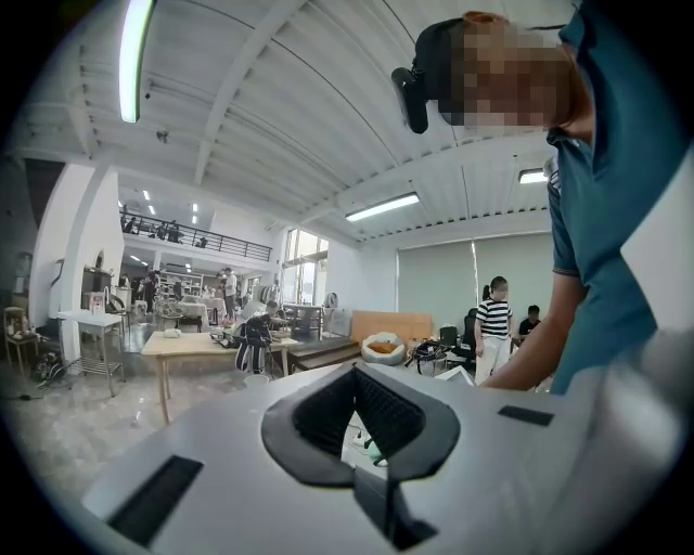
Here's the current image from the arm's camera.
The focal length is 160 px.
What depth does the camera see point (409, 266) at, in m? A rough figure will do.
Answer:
I'd estimate 3.7 meters.
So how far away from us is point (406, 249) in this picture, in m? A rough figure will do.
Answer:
About 3.8 meters.
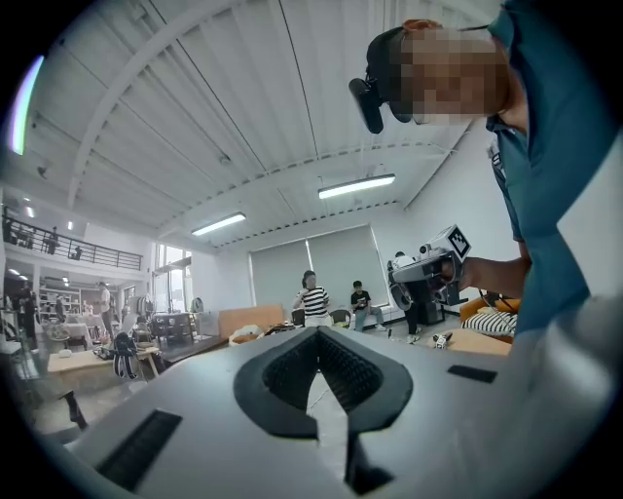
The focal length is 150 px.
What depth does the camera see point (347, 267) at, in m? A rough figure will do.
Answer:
I'd estimate 3.6 meters.
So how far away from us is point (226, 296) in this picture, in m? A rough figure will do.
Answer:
About 3.8 meters.
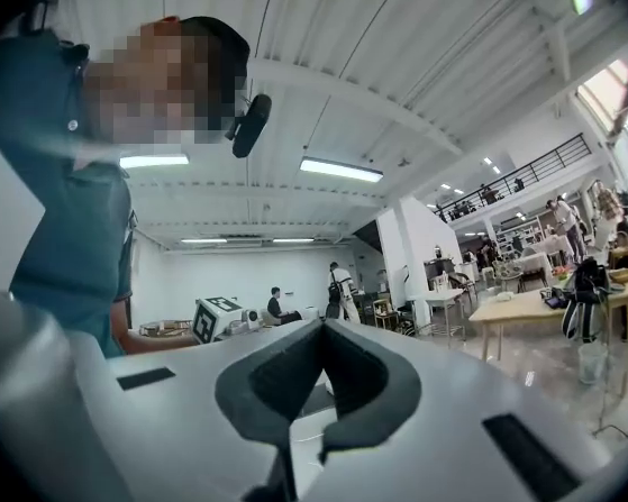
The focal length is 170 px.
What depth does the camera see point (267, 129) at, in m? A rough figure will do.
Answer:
I'd estimate 1.5 meters.
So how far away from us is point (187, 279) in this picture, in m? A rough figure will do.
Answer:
About 4.4 meters.
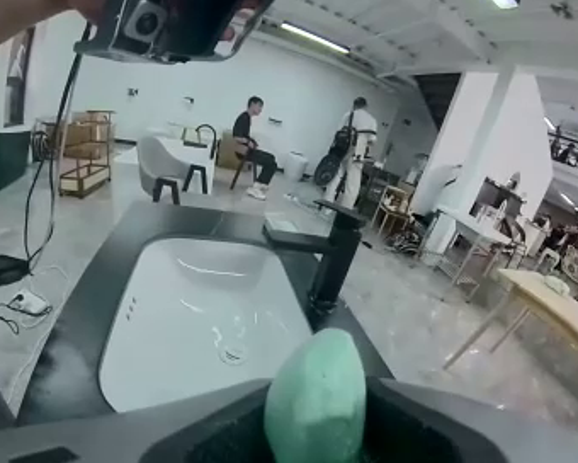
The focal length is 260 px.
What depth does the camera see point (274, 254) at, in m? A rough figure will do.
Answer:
I'd estimate 0.6 meters.
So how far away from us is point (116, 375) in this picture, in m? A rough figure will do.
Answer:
About 0.3 meters.
